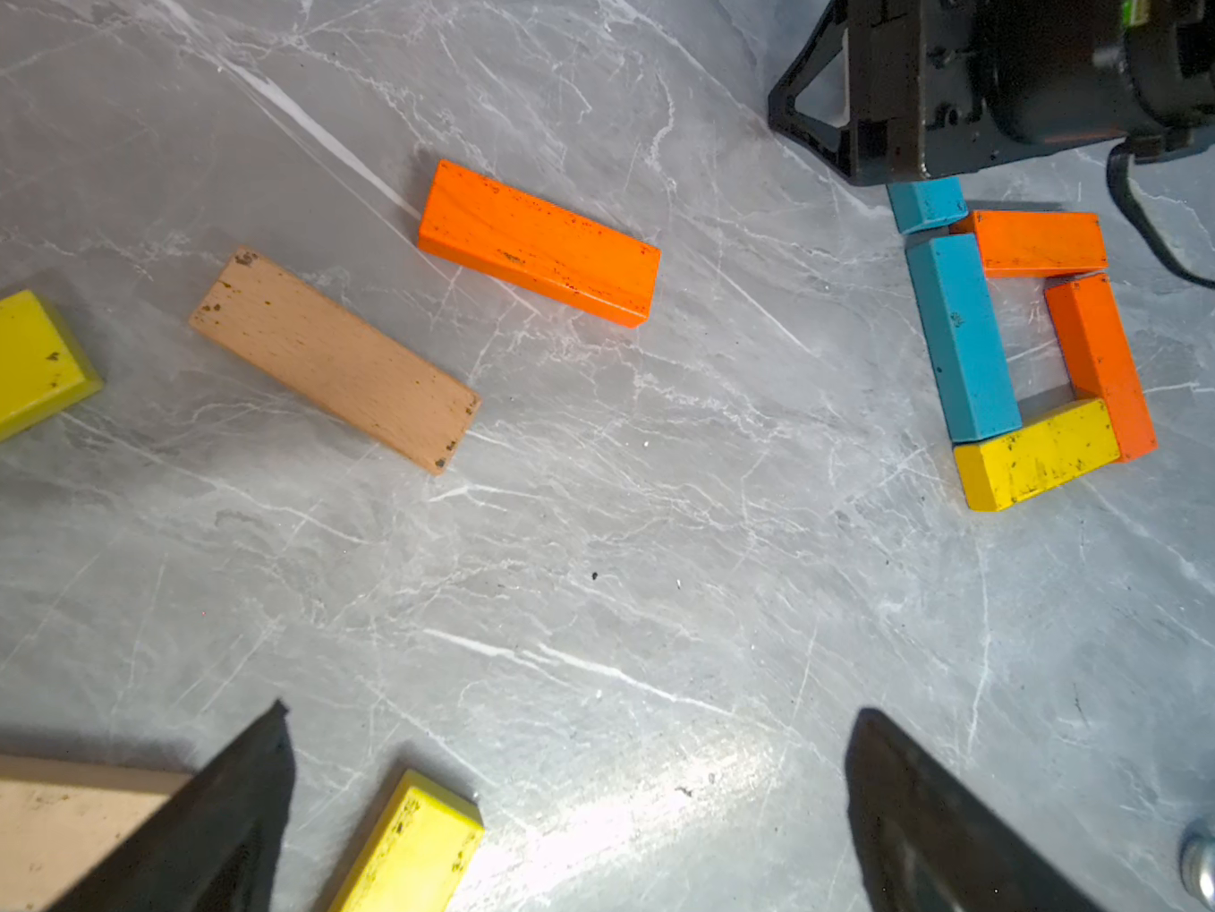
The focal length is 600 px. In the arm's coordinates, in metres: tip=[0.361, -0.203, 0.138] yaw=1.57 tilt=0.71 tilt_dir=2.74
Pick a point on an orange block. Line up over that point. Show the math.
Orange block: at (539, 242)
Going straight down, the gripper lands at: (465, 621)
Error right in the picture ≈ 0.020 m
Error up in the picture ≈ 0.125 m
Picture right, in the arm's axes = (cos(yaw), sin(yaw)) = (cos(1.57), sin(1.57)) = (0.001, 1.000)
Picture up, in the arm's axes = (-sin(yaw), cos(yaw)) = (-1.000, 0.001)
Move = error right * picture right + error up * picture up = 0.020 * (0.001, 1.000) + 0.125 * (-1.000, 0.001) = (-0.125, 0.020) m
Goal = tip + move = (0.361, -0.203) + (-0.125, 0.020) = (0.236, -0.183) m
Length of the move = sqrt((-0.125)^2 + 0.020^2) = 0.127 m
Lined up before moving (within 0.02 m)? 0.127 >= 0.02, so no
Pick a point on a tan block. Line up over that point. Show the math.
Tan block: at (335, 361)
Going straight down, the gripper lands at: (465, 621)
Error right in the picture ≈ -0.046 m
Error up in the picture ≈ 0.079 m
Picture right, in the arm's axes = (cos(yaw), sin(yaw)) = (cos(1.57), sin(1.57)) = (0.001, 1.000)
Picture up, in the arm's axes = (-sin(yaw), cos(yaw)) = (-1.000, 0.001)
Move = error right * picture right + error up * picture up = -0.046 * (0.001, 1.000) + 0.079 * (-1.000, 0.001) = (-0.079, -0.046) m
Goal = tip + move = (0.361, -0.203) + (-0.079, -0.046) = (0.282, -0.249) m
Length of the move = sqrt((-0.079)^2 + (-0.046)^2) = 0.091 m
Lined up before moving (within 0.02 m)? 0.091 >= 0.02, so no
